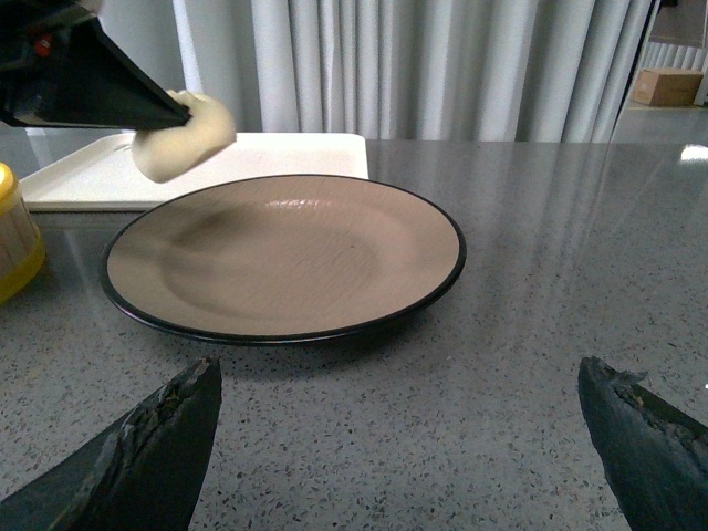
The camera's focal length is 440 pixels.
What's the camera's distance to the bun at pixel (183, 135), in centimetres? 25.2 cm
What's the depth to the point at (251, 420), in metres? 0.215 m
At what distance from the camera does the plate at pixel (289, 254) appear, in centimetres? 32.1 cm
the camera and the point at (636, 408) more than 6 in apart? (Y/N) N
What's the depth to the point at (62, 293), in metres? 0.312 m
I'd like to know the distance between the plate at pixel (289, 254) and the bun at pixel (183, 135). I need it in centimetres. 10.9 cm
